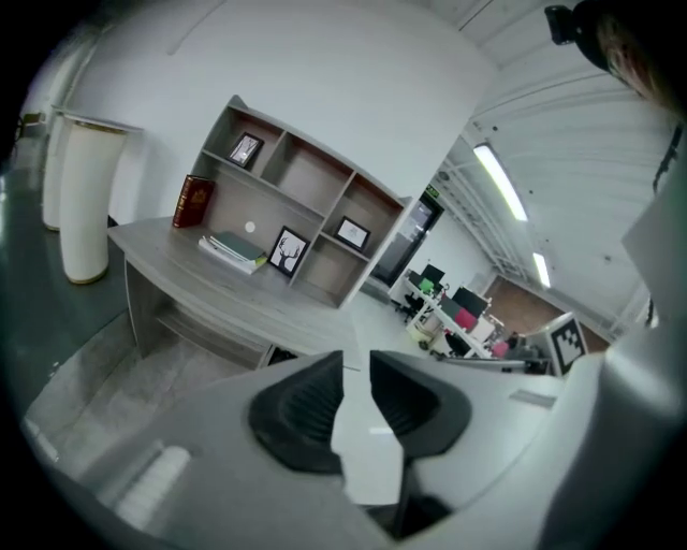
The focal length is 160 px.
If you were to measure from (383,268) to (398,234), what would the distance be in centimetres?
84.3

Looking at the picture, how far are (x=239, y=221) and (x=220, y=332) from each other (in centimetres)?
59.1

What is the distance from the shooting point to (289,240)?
0.734m

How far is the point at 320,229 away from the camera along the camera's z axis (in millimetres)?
628

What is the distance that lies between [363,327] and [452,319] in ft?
4.566

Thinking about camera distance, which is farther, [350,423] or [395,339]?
[395,339]

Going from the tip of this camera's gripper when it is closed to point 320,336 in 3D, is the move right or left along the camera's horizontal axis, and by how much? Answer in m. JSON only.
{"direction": "left", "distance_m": 0.106}

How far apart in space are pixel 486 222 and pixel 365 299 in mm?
3018

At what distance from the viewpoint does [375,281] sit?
148.98 inches

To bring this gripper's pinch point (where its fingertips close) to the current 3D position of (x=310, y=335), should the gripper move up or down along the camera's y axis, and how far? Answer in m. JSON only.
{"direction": "down", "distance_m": 0.154}

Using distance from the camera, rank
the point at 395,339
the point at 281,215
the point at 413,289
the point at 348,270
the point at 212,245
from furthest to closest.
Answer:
the point at 413,289 → the point at 395,339 → the point at 348,270 → the point at 281,215 → the point at 212,245

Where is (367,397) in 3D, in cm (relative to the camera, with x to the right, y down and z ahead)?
(16.3, 106.7, 118.7)

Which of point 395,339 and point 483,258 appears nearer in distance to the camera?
point 395,339

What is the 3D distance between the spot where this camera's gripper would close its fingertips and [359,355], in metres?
0.515

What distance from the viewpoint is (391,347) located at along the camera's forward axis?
2.153 meters

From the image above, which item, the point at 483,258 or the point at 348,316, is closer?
the point at 348,316

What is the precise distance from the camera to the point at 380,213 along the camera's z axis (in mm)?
761

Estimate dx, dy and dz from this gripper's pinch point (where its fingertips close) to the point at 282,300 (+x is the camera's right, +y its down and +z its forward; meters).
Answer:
(-0.259, 0.048, 0.480)

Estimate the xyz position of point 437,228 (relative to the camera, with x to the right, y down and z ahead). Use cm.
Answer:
(213.8, -110.0, 354.7)

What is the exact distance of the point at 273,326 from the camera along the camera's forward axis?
45.5cm

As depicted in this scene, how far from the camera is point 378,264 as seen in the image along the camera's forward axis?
3.707 meters

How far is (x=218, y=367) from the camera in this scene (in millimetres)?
578

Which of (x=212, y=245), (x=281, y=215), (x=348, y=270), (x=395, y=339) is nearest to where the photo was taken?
(x=212, y=245)

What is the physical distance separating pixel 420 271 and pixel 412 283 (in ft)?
2.090

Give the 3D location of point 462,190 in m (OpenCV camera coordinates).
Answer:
(2.006, -1.473, 2.338)

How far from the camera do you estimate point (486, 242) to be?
3523mm

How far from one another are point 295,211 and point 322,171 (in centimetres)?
22.0
